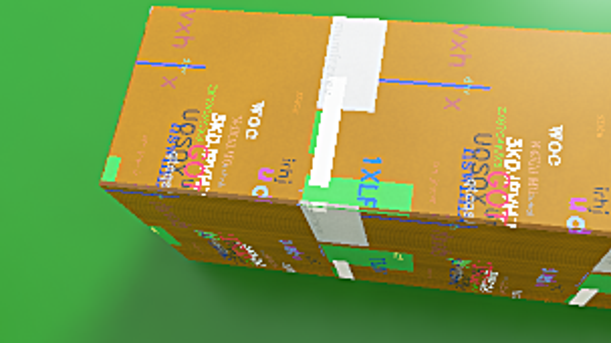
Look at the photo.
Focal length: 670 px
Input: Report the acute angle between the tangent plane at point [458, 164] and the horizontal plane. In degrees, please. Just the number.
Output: 0
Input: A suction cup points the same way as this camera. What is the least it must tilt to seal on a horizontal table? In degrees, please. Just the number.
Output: 26
